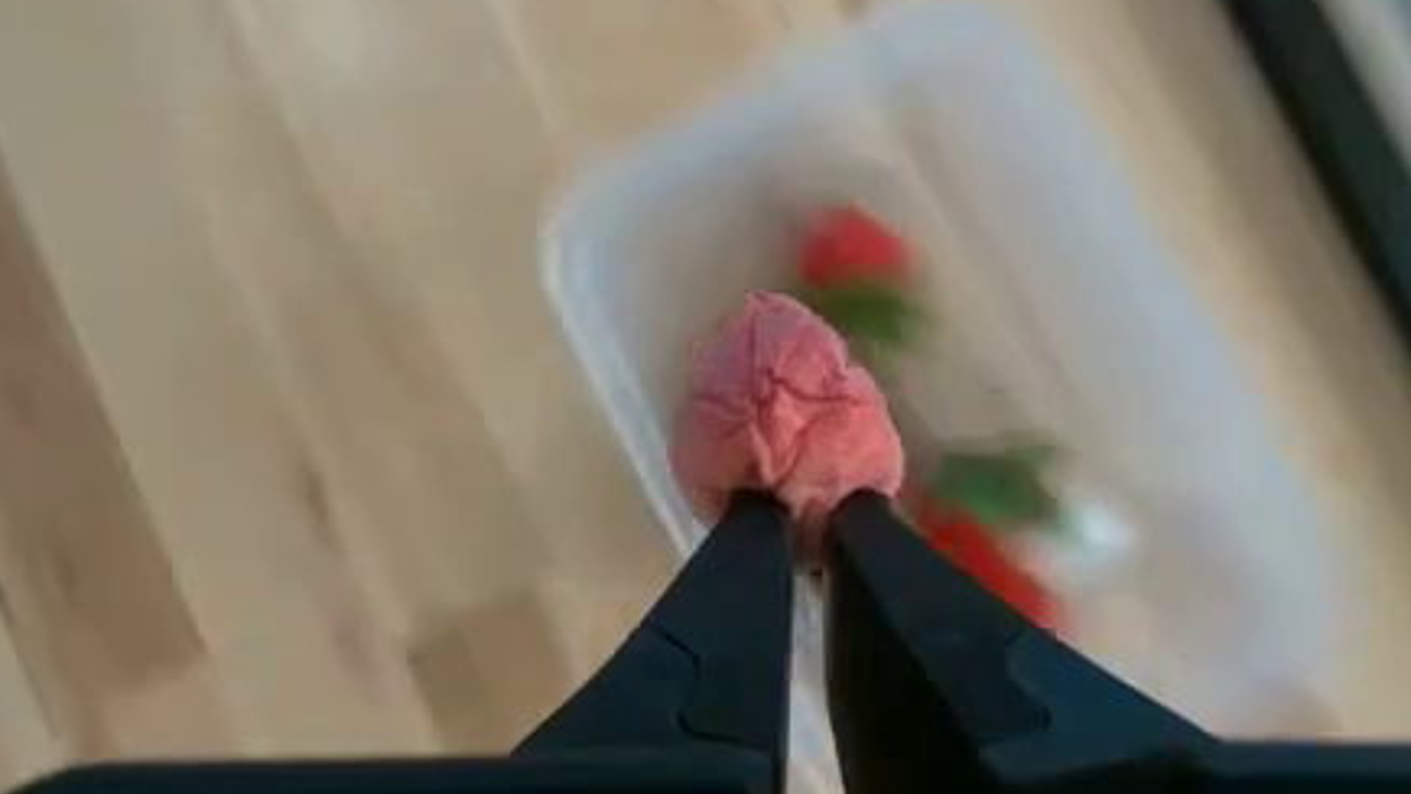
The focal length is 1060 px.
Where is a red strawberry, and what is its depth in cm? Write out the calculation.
Location: (856, 252)
Edges: (802, 250), (902, 241)
Apparent size = √((902 - 802)² + (250 - 241)²) = 100 px
Actual size ≈ 2.9 cm
Depth = focal length · actual size / apparent size = 1060 · 2.9 / 100 = 30.7 cm
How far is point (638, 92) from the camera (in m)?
0.301
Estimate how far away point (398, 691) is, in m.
0.274
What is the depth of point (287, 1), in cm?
29.8
